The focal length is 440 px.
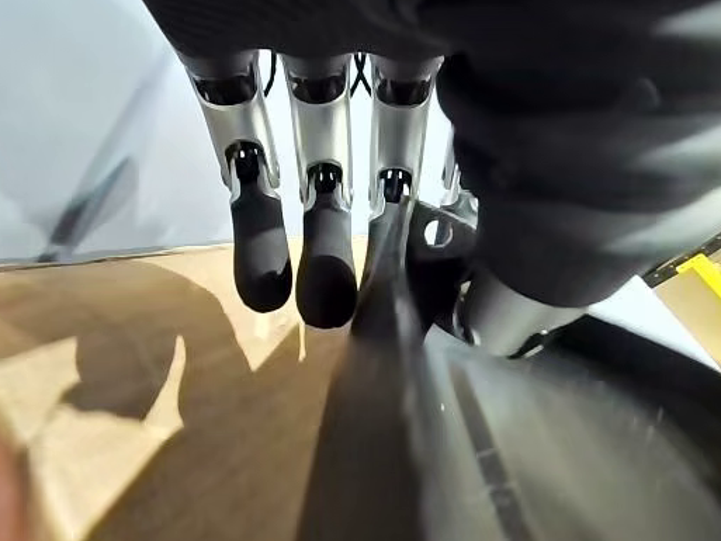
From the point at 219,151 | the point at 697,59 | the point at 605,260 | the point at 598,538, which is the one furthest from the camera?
the point at 219,151

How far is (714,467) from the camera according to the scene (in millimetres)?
114

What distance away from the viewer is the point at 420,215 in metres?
0.130

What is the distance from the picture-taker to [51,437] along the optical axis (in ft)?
0.422

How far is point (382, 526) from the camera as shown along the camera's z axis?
8.8 centimetres

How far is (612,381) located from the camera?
0.424ft

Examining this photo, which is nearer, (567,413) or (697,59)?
(697,59)

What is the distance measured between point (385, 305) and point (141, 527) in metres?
0.098

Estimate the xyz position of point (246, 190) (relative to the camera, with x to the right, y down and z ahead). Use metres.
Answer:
(-0.034, -0.024, 0.129)

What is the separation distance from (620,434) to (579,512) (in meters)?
0.030

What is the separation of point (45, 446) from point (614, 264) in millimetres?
153

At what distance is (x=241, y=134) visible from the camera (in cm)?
12.6

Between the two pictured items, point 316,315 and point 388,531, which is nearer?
point 388,531

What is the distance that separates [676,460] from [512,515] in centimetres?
5.7

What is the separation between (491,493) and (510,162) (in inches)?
2.63

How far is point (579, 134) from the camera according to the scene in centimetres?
5.5

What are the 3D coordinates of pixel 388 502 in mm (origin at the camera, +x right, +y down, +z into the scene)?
(6, 47, 89)

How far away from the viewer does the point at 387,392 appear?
0.103 meters

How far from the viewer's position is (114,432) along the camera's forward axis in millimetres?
137

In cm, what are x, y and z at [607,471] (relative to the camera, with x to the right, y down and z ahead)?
(6.0, 4.9, 10.8)

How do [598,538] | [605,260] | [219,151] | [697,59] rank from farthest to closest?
[219,151] → [598,538] → [605,260] → [697,59]

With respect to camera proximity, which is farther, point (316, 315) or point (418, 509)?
point (316, 315)

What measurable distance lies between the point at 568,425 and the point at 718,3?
0.322ft
